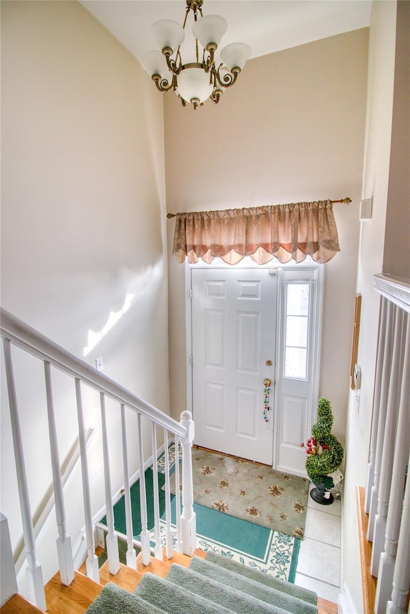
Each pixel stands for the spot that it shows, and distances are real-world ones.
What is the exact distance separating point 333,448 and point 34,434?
2.26 metres

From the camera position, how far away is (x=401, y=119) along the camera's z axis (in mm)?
1116

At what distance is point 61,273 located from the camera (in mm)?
1970

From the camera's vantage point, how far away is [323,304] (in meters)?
2.62

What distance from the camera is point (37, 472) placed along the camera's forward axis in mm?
1807

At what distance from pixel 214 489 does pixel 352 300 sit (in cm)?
214

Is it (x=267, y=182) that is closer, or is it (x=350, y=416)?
(x=350, y=416)

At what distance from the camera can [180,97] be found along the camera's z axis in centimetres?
164

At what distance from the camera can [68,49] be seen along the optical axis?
1948 mm

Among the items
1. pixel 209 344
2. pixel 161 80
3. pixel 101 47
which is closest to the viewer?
pixel 161 80

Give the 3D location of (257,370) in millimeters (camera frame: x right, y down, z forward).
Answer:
(532, 650, 2969)

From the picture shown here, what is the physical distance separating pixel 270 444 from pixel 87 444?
1792 millimetres

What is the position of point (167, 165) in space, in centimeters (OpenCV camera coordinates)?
(-40, -151, 309)

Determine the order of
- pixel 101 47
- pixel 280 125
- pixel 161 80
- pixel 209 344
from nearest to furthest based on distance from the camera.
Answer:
pixel 161 80
pixel 101 47
pixel 280 125
pixel 209 344

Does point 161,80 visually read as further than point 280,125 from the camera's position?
No

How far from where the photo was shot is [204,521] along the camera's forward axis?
2.41 metres

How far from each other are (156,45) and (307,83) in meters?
1.32

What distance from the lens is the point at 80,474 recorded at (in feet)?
7.07

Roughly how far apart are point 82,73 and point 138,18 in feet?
2.07

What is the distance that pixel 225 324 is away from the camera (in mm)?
3047

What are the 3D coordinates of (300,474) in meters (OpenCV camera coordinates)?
(0.95, 1.66, 2.88)

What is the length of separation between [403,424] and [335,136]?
2.53m

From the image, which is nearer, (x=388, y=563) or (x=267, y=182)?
(x=388, y=563)
